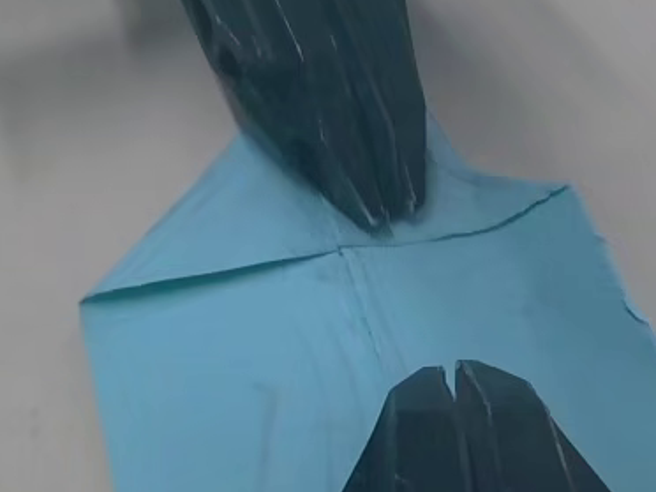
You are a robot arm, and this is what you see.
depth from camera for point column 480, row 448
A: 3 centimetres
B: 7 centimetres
B
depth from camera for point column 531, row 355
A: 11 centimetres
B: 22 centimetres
A
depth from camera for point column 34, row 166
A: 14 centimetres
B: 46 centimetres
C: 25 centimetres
A
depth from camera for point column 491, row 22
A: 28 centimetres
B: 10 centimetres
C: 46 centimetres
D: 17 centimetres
D
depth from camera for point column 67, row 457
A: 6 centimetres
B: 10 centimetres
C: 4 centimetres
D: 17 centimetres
B
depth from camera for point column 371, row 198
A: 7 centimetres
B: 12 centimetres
B
